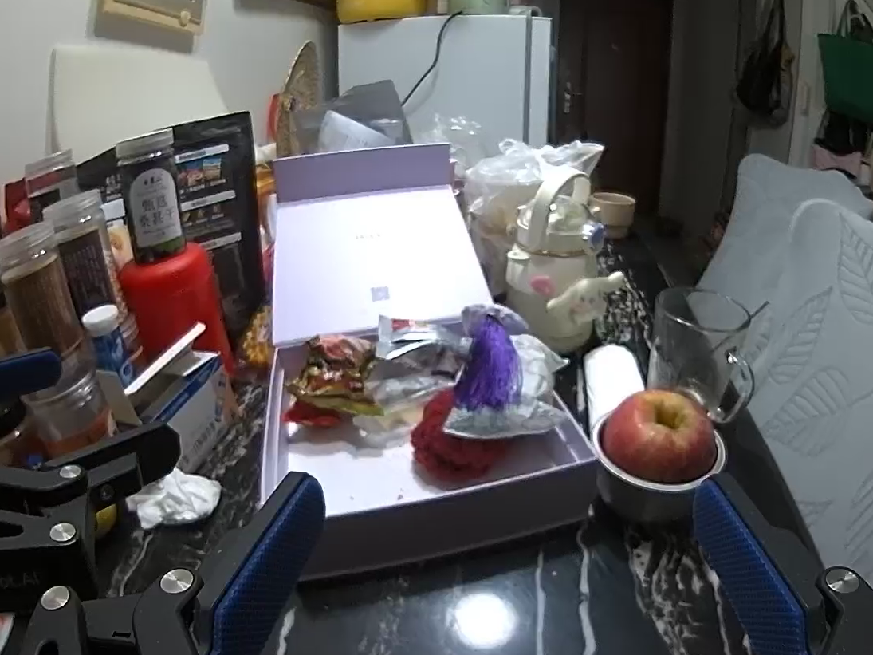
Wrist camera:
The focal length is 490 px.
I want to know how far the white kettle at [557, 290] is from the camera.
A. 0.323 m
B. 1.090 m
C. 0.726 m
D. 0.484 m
D.
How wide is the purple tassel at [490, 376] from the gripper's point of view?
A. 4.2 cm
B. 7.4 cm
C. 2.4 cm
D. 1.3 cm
A.
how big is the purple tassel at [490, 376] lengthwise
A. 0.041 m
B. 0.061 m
B.
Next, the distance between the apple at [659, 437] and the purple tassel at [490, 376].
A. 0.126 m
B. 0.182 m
A.
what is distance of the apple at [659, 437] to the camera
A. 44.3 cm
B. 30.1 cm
B.
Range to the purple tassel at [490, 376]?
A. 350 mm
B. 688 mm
A.
